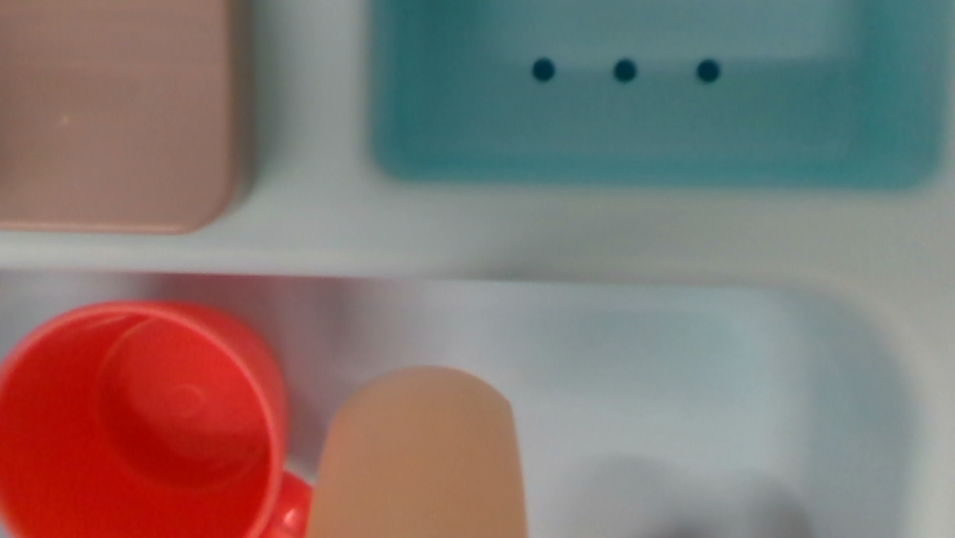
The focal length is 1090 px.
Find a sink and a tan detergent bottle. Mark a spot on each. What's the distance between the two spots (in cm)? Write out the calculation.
Sink: at (844, 405), depth ≈ 21.5 cm
Tan detergent bottle: at (421, 504), depth ≈ 13.7 cm
Offset in the image plane ≈ 8.2 cm
Depth offset = 21.5 - 13.7 = 7.8 cm
Distance = √(offset in the image plane² + depth offset²) = √(8.2² + 7.8²) = 11.3 cm
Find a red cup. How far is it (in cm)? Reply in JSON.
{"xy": [133, 450], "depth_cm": 24.7}
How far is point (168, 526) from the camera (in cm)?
23.3
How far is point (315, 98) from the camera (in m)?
0.179
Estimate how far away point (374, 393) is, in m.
0.172
